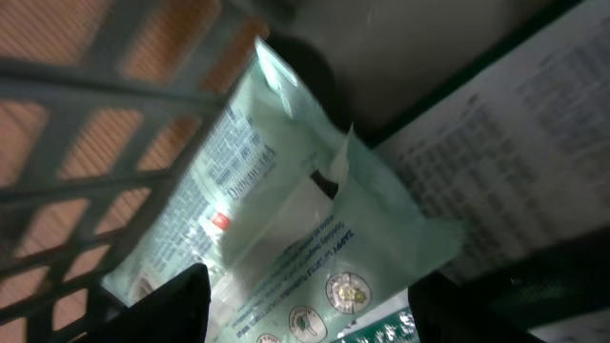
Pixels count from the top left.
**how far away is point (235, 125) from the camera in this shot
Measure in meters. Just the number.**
0.094

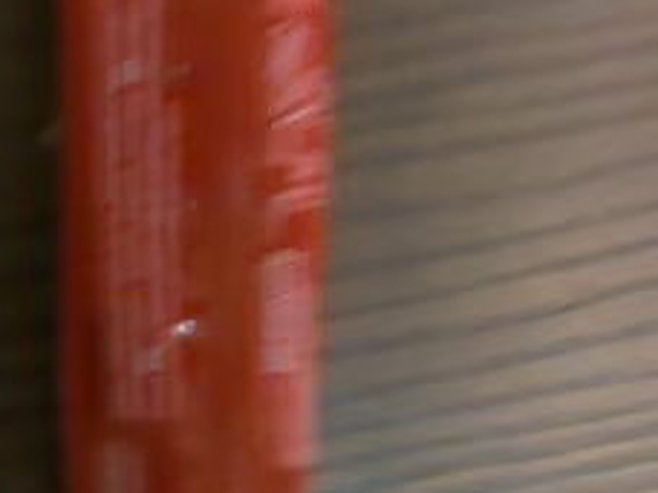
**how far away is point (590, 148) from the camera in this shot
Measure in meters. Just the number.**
0.122

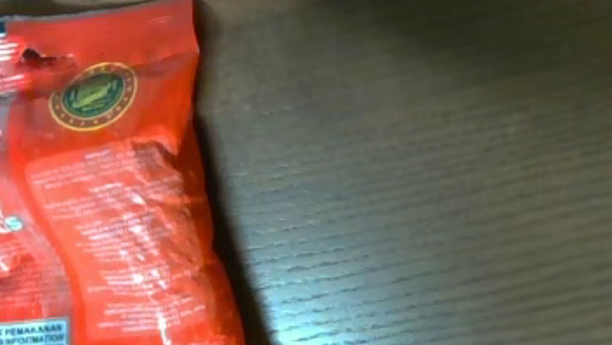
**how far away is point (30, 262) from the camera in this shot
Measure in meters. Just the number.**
0.193

